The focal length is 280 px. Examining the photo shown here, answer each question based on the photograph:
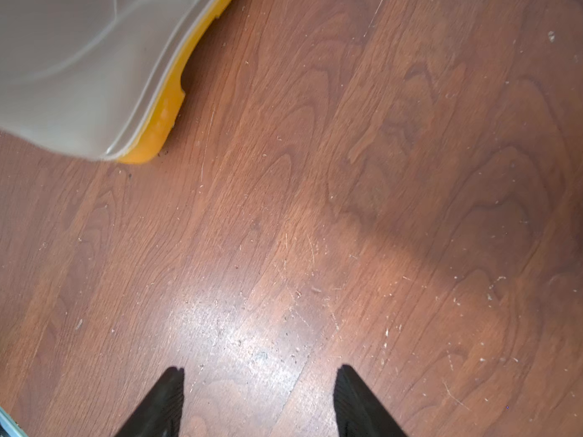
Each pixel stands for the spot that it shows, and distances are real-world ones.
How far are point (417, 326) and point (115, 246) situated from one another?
24.7 cm

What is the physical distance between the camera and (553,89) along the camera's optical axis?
7.33 inches

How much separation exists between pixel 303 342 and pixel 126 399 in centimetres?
16.8

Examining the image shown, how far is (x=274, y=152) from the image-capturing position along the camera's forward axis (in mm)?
213

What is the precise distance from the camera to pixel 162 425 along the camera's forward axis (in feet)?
0.23

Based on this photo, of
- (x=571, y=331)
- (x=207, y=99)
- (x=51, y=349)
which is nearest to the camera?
(x=571, y=331)

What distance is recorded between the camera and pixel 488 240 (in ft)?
0.62

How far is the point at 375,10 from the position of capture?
0.670 ft

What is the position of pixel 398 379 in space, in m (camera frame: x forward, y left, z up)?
(0.194, -0.070, -0.100)

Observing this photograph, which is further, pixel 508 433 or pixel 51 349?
pixel 51 349

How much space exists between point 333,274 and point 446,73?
14.3 centimetres

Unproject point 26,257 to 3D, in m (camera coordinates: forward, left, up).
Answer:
(0.254, 0.266, -0.036)

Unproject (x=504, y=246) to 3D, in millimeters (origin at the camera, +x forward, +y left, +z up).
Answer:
(187, -129, -16)

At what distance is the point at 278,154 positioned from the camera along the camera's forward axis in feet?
0.70

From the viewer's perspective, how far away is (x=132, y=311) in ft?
0.76

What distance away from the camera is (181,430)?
0.22m

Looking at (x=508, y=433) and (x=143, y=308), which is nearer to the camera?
(x=508, y=433)

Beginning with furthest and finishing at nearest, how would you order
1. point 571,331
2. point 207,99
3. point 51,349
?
point 51,349, point 207,99, point 571,331

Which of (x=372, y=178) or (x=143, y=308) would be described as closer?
(x=372, y=178)

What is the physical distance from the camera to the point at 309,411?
0.20m

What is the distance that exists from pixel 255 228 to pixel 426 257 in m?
0.12

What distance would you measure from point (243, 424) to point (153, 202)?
0.594 feet

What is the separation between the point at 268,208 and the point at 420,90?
126 mm
